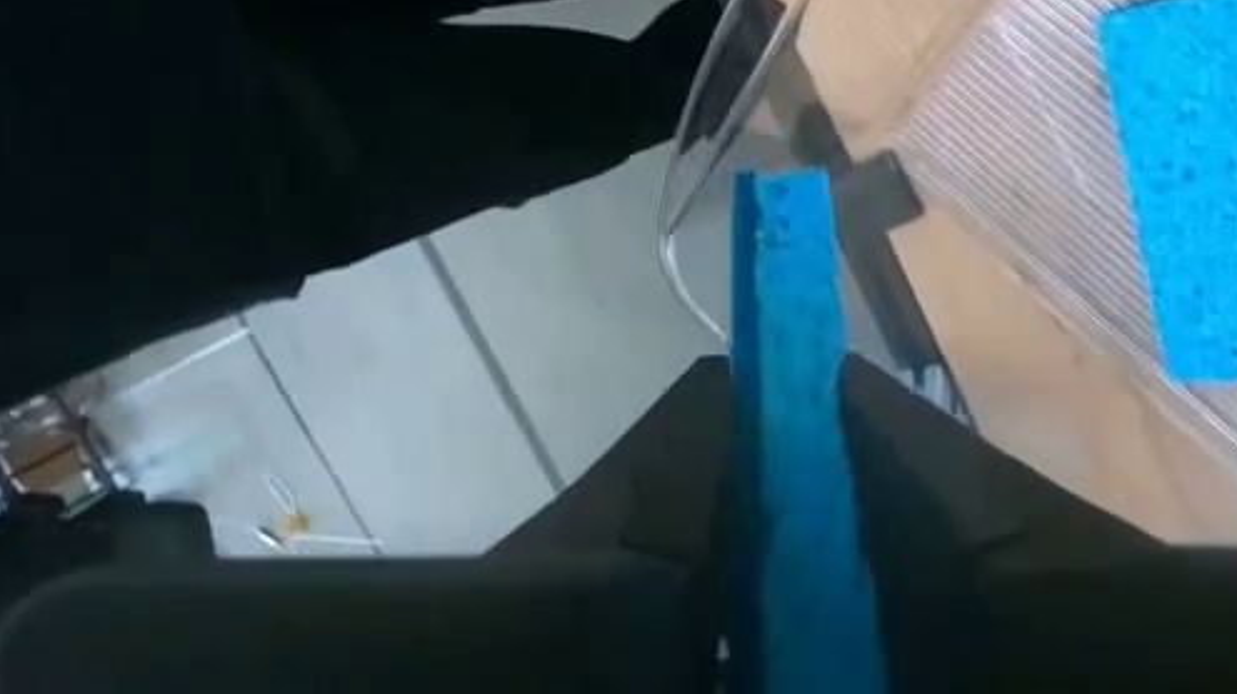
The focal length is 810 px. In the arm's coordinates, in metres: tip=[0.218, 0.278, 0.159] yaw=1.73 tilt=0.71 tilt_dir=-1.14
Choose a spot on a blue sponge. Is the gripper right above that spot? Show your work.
Blue sponge: at (783, 333)
Spot straight below the gripper: (1113, 92)
Gap right in the picture ≈ 0.004 m
Gap up in the picture ≈ 0.014 m (measured parallel to the ground, though from here the point appears below the landing spot)
Picture right, in the arm's axes = (cos(yaw), sin(yaw)) = (cos(1.73), sin(1.73)) = (-0.159, 0.987)
Picture up, in the arm's axes = (-sin(yaw), cos(yaw)) = (-0.987, -0.159)
Move = gap right × picture right + gap up × picture up = 0.004 × (-0.159, 0.987) + 0.014 × (-0.987, -0.159) = (-0.014, 0.002) m
Goal = tip + move = (0.218, 0.278) + (-0.014, 0.002) = (0.204, 0.280) m
Length of the move = √((-0.014)² + 0.002²) = 0.014 m
Lined up (within 0.02 m)? 0.014 < 0.02, so yes
